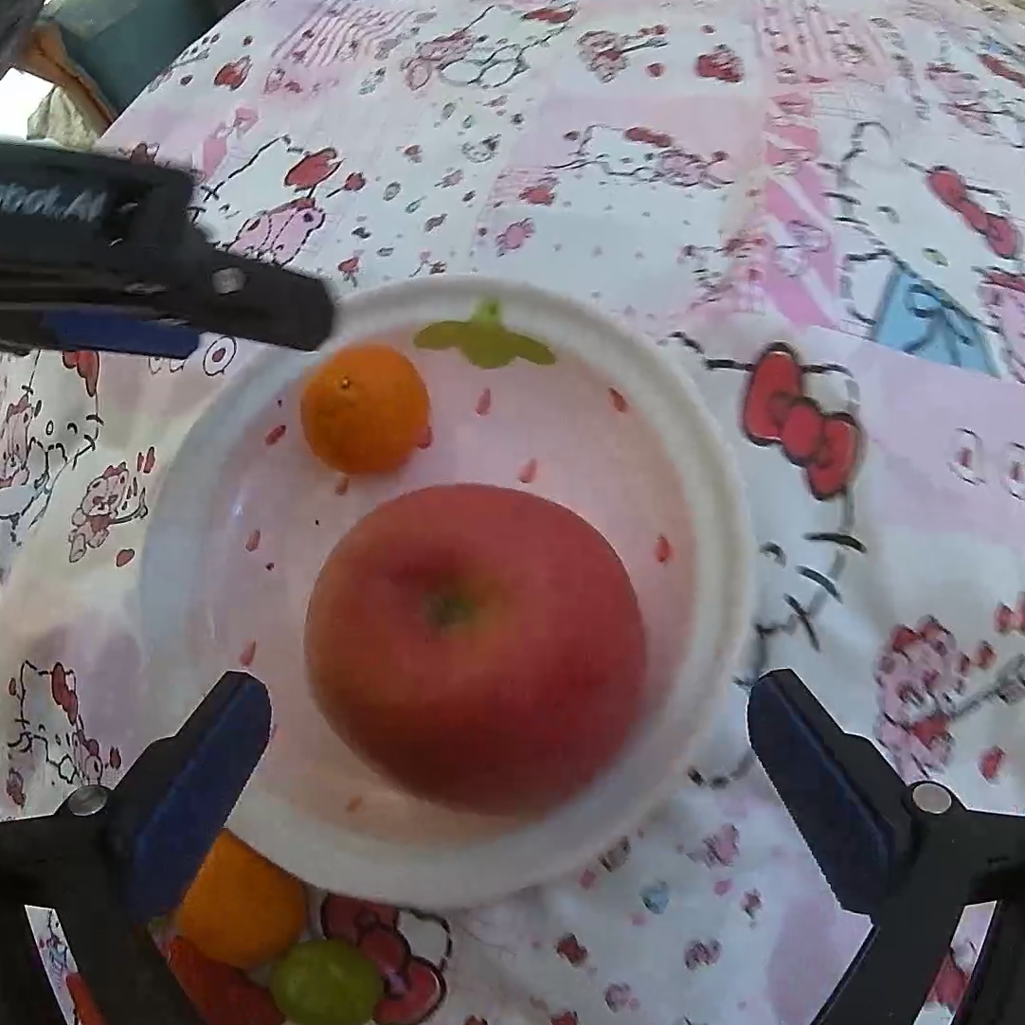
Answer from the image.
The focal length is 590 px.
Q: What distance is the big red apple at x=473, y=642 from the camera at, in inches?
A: It's 4.3 in away.
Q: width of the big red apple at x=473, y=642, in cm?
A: Probably around 7.6 cm.
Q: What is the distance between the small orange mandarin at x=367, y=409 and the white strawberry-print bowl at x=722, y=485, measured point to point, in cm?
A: About 10.8 cm, straight-line.
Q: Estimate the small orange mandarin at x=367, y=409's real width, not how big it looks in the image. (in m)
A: I'd put it at 0.043 m.
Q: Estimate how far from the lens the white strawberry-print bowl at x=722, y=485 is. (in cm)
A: Roughly 15.4 cm.
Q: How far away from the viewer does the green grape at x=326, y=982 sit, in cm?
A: About 11.8 cm.
